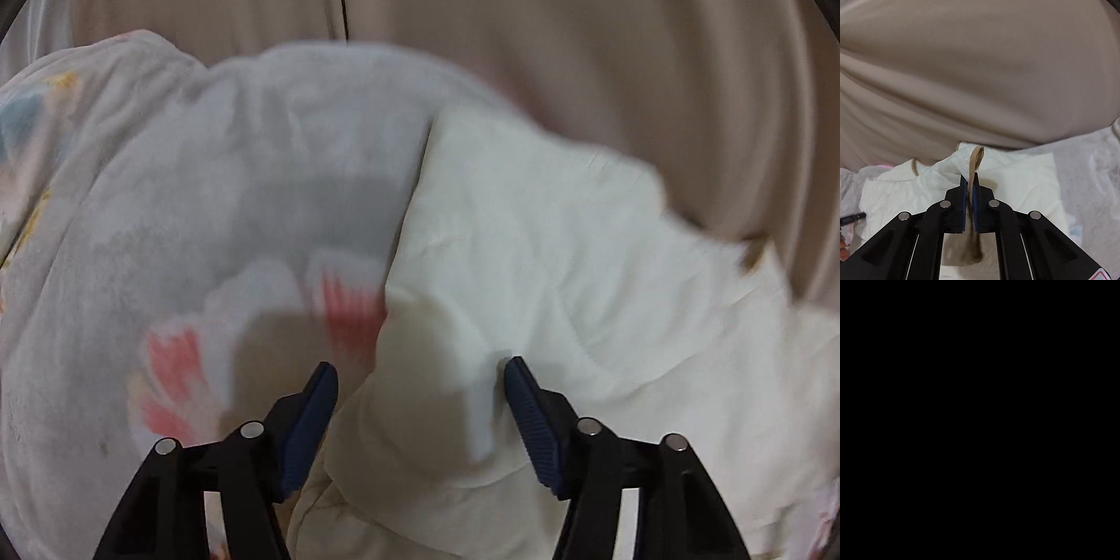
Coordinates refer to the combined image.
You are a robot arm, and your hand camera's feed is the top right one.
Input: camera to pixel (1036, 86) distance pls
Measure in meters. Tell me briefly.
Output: About 0.222m from the camera.
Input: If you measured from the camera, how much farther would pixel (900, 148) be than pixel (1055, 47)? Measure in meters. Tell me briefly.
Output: Roughly 0.156m.
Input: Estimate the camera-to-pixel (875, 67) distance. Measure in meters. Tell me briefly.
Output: It's about 0.183m away.
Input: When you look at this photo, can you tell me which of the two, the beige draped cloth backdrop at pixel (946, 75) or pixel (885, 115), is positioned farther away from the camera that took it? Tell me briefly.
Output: The farther one is pixel (885, 115).
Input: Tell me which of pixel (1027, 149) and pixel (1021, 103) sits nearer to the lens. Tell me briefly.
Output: Pixel (1021, 103) is nearer.
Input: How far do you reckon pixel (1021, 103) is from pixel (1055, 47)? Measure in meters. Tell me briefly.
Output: Roughly 0.138m in a straight line.
